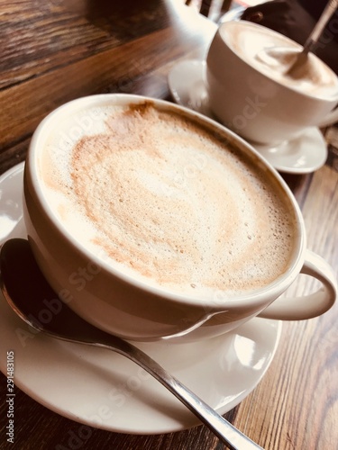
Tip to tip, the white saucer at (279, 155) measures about 12.8cm.
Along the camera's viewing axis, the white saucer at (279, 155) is 47.4cm out.
